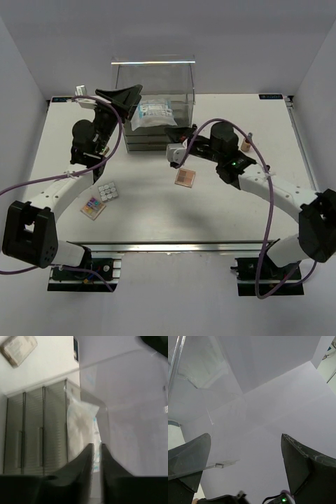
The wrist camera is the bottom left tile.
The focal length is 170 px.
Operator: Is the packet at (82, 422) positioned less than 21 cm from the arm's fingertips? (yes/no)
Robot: yes
